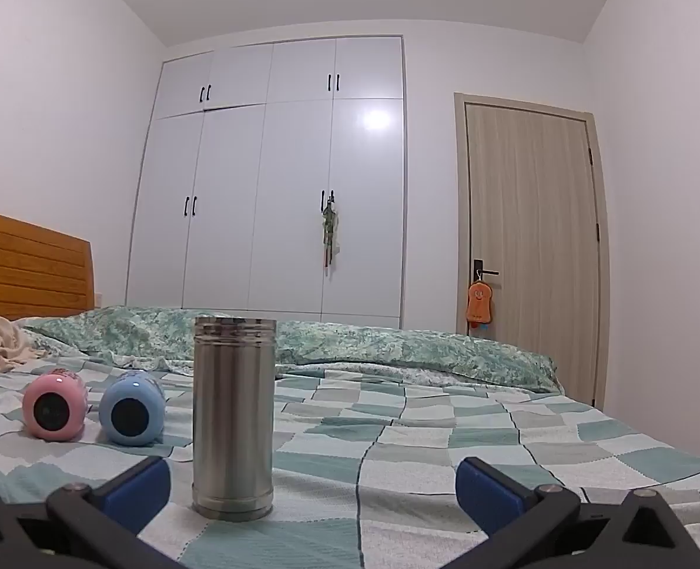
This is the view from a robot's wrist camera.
At what distance from the camera does the spot at pixel [565, 119] appear (feet)? Answer: 8.0
Does the spot at pixel [579, 386] appear deeper in the image than the spot at pixel [142, 188]? (Y/N) Answer: N
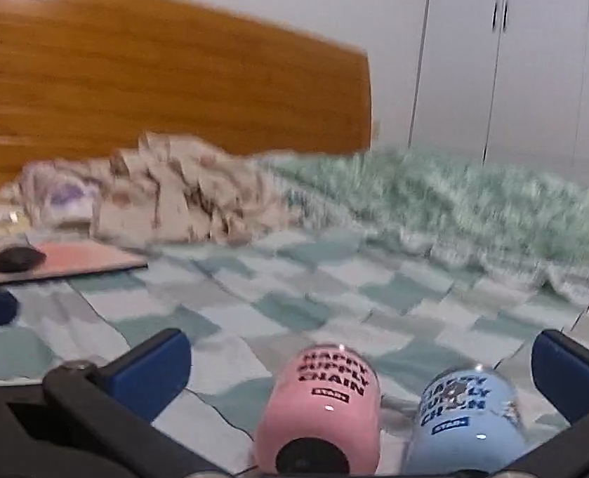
At what distance from the camera does the spot at pixel [135, 59] appear (feet)? Answer: 4.7
Does the spot at pixel [576, 248] appear deeper in the image than the spot at pixel [333, 364]? (Y/N) Answer: Y
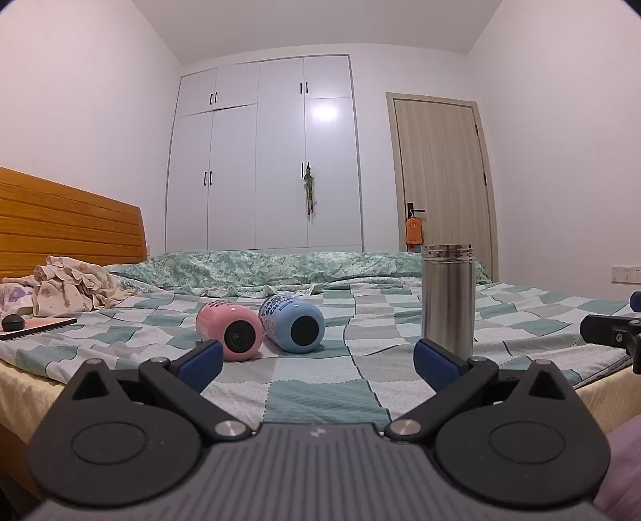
At what distance from the camera does the spot at pixel [458, 261] appear (feet)? Answer: 1.0
Does the spot at pixel [309, 221] appear deeper in the image than the spot at pixel [397, 325]? (Y/N) Answer: Y
